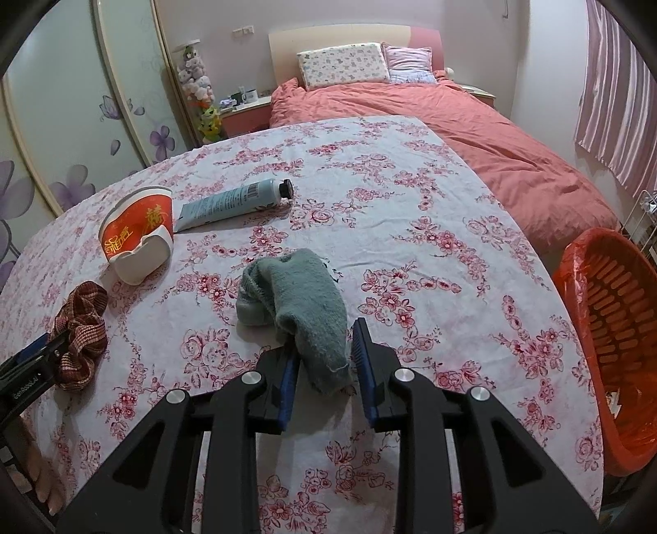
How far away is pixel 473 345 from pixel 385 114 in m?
1.257

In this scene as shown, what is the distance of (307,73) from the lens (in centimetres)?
145.8

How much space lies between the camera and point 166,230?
16.9cm

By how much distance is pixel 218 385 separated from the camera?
0.376 ft

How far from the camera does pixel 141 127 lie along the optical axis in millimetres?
1118

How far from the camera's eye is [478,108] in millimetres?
1139

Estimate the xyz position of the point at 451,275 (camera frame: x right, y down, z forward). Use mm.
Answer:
(76, 5, 144)

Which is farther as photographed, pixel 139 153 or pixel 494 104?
pixel 494 104

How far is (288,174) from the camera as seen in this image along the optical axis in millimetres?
236

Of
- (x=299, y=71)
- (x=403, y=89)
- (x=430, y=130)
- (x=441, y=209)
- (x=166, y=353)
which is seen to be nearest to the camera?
(x=166, y=353)

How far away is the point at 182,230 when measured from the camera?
0.202 m

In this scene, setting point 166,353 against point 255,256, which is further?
point 255,256

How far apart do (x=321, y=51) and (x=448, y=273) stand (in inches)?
80.90

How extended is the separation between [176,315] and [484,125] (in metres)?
1.415

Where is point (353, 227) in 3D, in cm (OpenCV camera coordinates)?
(1.8, -2.8, 17.8)

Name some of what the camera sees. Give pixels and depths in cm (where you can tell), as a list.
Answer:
- salmon cover (472, 136): 86.6 cm
- tube (234, 201): 19.2 cm
- cup (138, 234): 16.0 cm
- orange trash basket (616, 329)
- scrunchie (80, 333)
- grey-green sock (304, 304): 10.3 cm

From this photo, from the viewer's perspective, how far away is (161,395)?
11.0 centimetres

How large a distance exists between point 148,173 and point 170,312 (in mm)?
327
